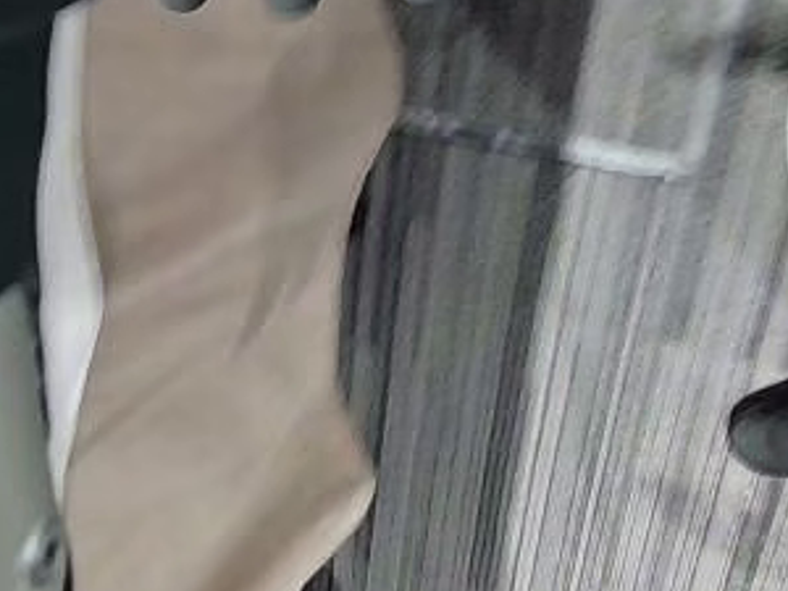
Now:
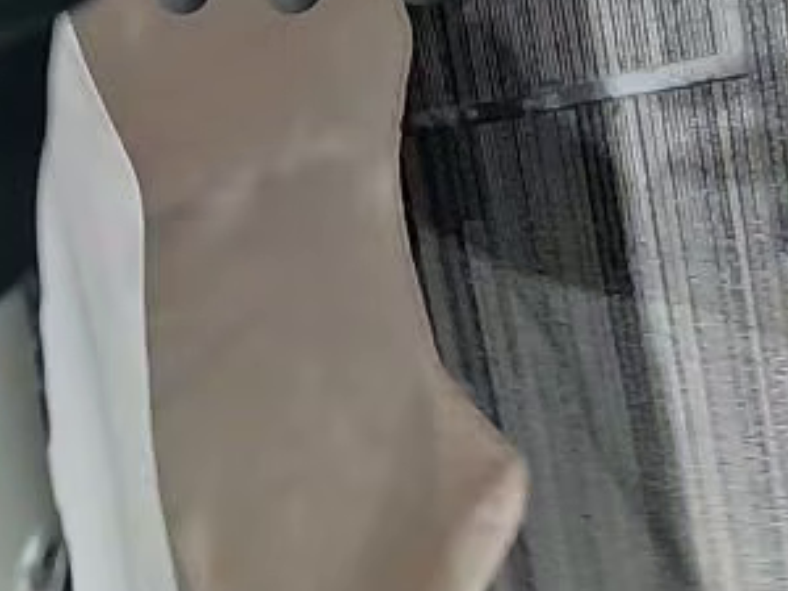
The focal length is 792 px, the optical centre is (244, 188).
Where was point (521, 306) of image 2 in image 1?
[430, 305]
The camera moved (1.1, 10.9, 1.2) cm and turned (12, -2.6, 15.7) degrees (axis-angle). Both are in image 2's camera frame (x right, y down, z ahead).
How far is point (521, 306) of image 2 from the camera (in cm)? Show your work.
Same point in image 1: (430, 305)
Lens distortion: small
With the camera's turn undone = (430, 305) rotated by (-12, 2.6, -15.7) degrees = (528, 418)
Shift in y = 418 - 306 = 112 px
Pixels from centre = 418 - 188 = 230 px
Depth = (focal length × move down - pixels from centre × move ahead) / shift = (792 × 10.9 - 230 × 1.2) / 112 = (8632.8 - 276) / 112 = 8356.8 / 112 = 74.6 cm
